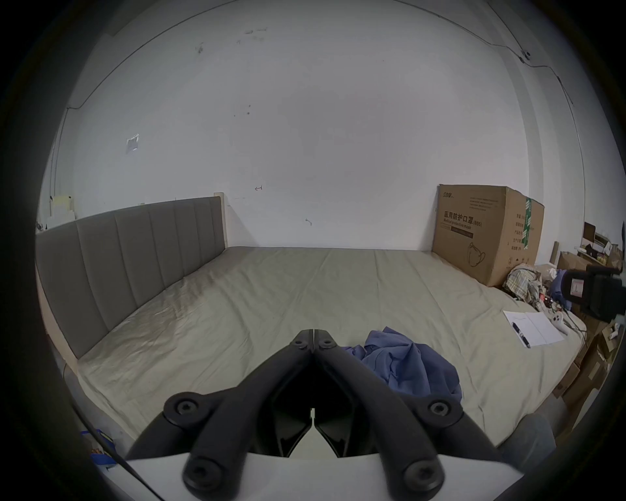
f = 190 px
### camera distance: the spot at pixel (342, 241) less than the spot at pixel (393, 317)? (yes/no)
no

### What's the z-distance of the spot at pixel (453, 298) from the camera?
It's roughly 58 cm from the lens.

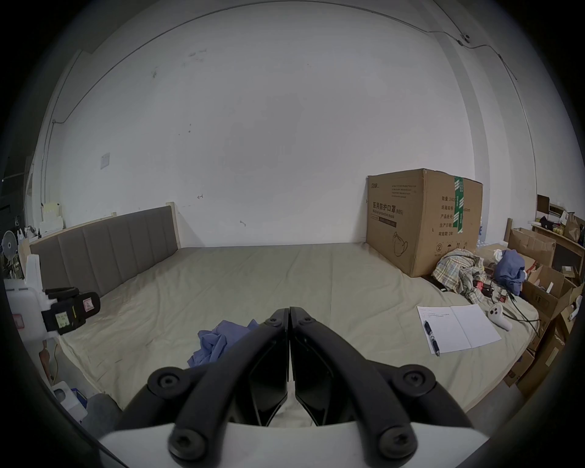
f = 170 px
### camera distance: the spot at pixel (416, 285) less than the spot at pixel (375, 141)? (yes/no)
yes

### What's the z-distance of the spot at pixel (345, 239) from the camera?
It's roughly 127 cm from the lens.

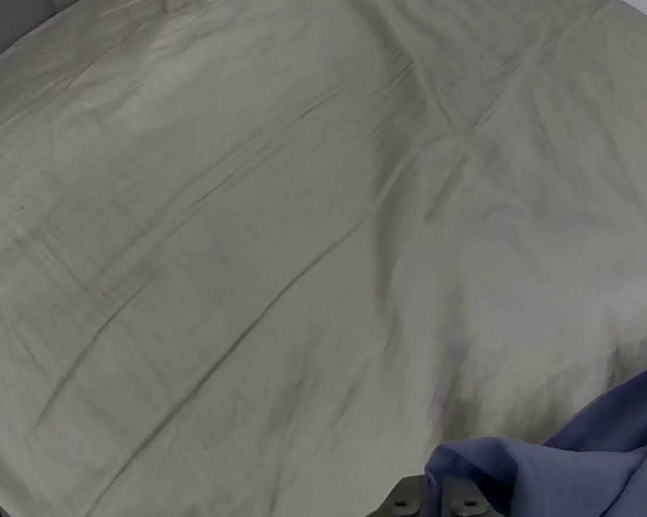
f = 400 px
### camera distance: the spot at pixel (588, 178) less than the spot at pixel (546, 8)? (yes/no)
yes

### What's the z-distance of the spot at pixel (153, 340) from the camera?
It's roughly 17 cm from the lens.

